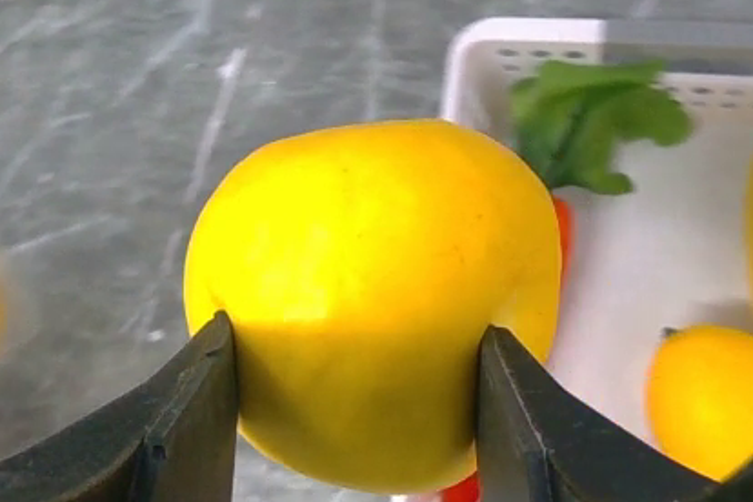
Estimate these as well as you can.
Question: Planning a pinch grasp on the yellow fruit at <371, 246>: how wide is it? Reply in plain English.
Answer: Approximately 71 mm.

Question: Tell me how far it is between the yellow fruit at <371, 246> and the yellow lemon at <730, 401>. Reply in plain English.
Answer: Straight line: 250 mm.

